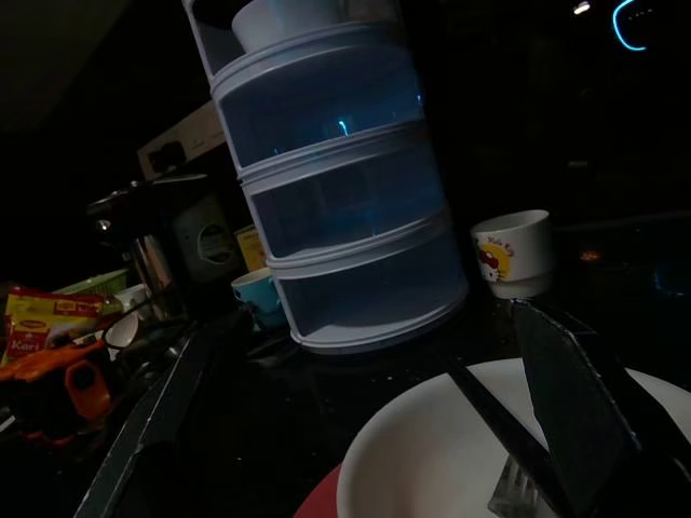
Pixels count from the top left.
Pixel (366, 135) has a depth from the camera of 17 in.
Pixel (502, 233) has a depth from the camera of 18 in.
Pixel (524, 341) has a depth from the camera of 4 in.
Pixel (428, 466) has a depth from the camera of 9 in.
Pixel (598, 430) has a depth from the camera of 3 in.
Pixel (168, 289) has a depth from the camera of 28 in.
